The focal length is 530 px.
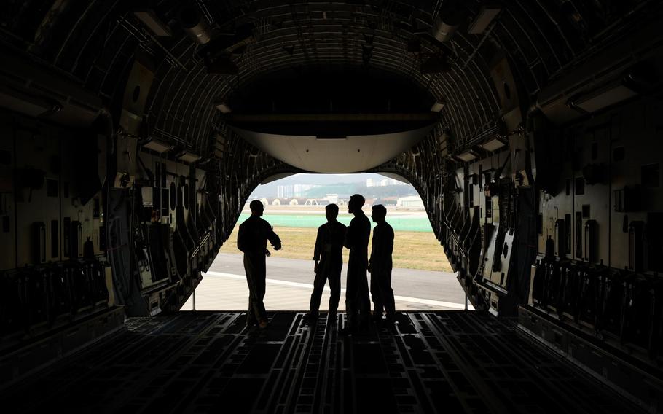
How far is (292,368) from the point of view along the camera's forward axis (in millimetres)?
6156

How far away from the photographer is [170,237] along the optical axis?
35.6 feet

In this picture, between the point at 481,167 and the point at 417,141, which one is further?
the point at 417,141

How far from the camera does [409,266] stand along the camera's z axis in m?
39.1

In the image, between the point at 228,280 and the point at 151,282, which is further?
the point at 228,280

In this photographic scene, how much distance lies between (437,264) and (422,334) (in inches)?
1298

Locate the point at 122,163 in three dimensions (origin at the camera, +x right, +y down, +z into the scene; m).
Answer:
(-3.27, -0.68, 8.27)

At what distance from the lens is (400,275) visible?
3253 cm

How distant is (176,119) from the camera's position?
11.2 m

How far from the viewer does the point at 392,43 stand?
10.9 metres

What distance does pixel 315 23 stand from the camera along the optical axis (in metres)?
10.1

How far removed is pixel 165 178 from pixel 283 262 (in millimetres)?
30344

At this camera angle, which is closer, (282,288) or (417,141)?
(417,141)

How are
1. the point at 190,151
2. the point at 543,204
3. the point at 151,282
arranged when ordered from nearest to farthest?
1. the point at 543,204
2. the point at 151,282
3. the point at 190,151

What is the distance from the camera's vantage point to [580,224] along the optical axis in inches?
265

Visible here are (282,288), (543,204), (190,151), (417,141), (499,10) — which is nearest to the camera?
(499,10)

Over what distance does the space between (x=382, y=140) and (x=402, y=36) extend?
4.13 m

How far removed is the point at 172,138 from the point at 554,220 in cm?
742

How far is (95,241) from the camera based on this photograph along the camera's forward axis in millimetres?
7961

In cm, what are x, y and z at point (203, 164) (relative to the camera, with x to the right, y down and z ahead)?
(-327, -109, 1348)

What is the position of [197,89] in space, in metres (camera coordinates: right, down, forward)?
(-2.93, -2.56, 11.48)

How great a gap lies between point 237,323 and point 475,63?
20.7ft

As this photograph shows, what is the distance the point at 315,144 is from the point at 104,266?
698 centimetres
